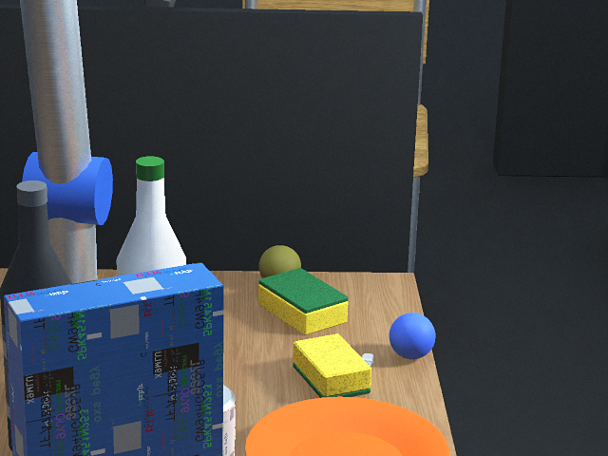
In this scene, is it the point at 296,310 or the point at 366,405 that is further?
the point at 296,310

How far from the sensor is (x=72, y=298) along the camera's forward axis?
1336 millimetres

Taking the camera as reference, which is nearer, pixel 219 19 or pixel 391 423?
pixel 391 423

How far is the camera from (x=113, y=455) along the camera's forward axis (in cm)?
138.7

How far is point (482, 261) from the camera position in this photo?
12.461 ft

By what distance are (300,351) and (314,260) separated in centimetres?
46.3

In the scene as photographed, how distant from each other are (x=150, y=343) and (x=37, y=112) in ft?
1.630

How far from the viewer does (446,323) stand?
347.7 centimetres

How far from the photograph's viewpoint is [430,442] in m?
1.640

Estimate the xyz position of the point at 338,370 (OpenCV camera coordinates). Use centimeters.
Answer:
(4.0, 16.4, 174.6)

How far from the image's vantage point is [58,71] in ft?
5.647

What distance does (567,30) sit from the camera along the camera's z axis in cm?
418.1

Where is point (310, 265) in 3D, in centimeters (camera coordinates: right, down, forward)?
(0.9, 5.6, 224.5)

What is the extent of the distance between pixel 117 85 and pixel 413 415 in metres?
0.715

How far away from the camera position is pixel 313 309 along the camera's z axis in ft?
6.200

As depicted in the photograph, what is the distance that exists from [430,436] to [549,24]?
269.9 cm

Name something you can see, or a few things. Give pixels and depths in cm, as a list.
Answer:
- ball (411, 335): 181.5 cm

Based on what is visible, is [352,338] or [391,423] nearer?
[391,423]
